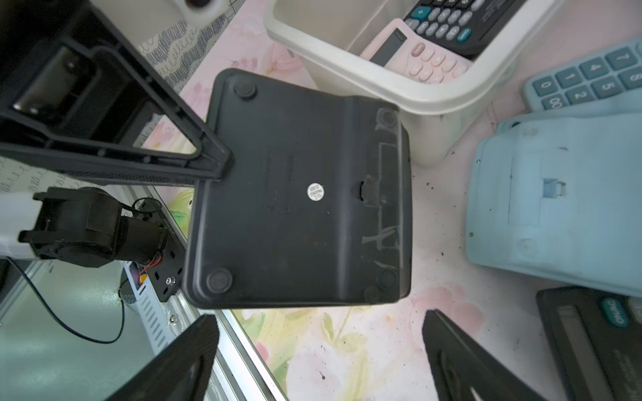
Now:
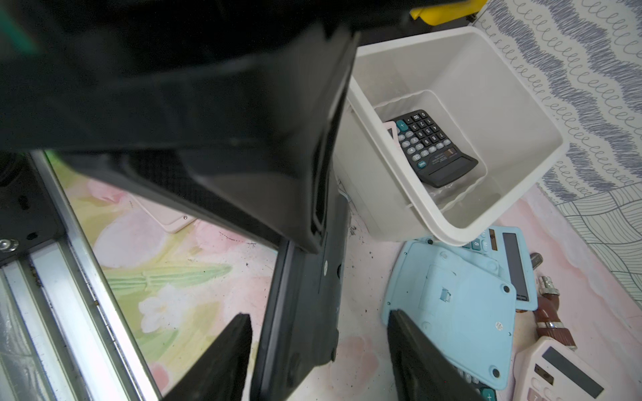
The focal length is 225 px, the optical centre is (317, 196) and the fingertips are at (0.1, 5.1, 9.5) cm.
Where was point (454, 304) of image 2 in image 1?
[574, 194]
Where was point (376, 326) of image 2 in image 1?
[463, 269]
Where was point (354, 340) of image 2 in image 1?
[436, 291]
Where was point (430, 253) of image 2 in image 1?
[510, 141]
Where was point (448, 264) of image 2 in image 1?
[545, 141]
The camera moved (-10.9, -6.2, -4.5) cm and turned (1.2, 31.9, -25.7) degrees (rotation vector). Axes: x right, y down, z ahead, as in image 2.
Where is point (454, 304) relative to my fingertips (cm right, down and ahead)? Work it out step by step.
Same point in image 1: (574, 194)
Lens distortion: small
Without the rotation = (574, 194) rotated by (-1.2, -31.9, 25.7) degrees = (372, 254)
Disparity in x = 372 − 454 = -82 px
Pixels from centre = 372 − 317 = 55 px
Depth = (focal length × move right − pixels from centre × move ahead) ÷ disparity = (225 × (-10.9) − 55 × (-4.5)) ÷ (-82) = (-2452.5 − (-247.5)) ÷ (-82) = -2205 ÷ (-82) = 26.9 cm
Right of the camera ≈ 16.4 cm
Down from the camera ≈ 12.1 cm
From the fingertips = (right, down, depth) − fingertips = (16.4, 12.1, 26.9) − (0.1, 5.1, 9.5) = (16.3, 7.0, 17.4) cm
Between the fingers? no
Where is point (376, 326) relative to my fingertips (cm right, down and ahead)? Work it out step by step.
Same point in image 1: (463, 269)
Lens distortion: small
Without the rotation = (463, 269) rotated by (-1.2, -31.9, 25.7) degrees = (286, 288)
Disparity in x = 286 − 376 = -90 px
Pixels from centre = 286 − 317 = -31 px
Depth = (focal length × move right − pixels from centre × move ahead) ÷ disparity = (225 × (-10.9) − (-31) × (-4.5)) ÷ (-90) = (-2452.5 − 139.5) ÷ (-90) = -2592 ÷ (-90) = 28.8 cm
Right of the camera ≈ 7.5 cm
Down from the camera ≈ 15.7 cm
From the fingertips = (right, down, depth) − fingertips = (7.5, 15.7, 28.8) − (0.1, 5.1, 9.5) = (7.4, 10.6, 19.3) cm
Between the fingers? no
